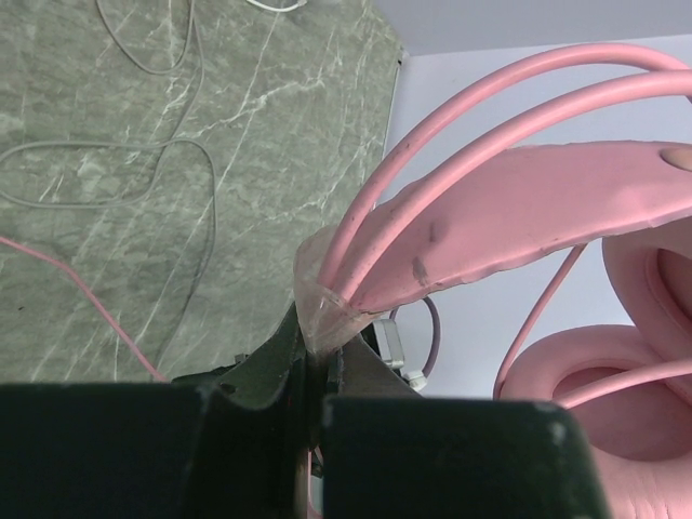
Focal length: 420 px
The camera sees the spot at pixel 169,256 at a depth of 0.483 m.
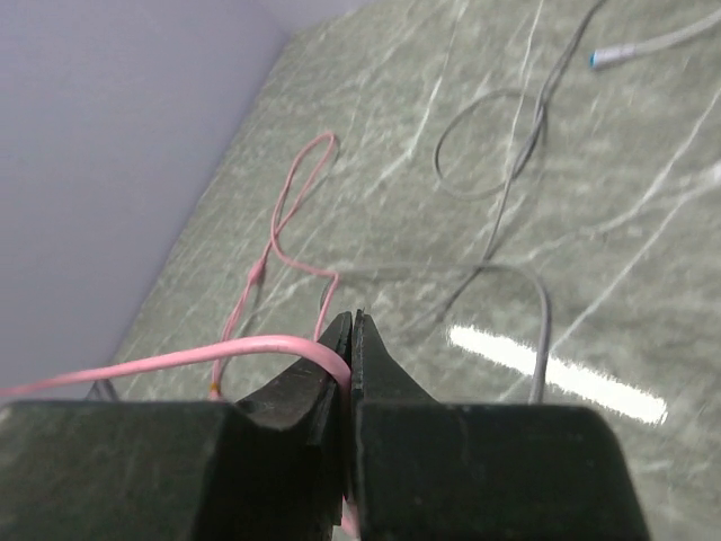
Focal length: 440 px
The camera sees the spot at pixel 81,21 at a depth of 0.648 m.
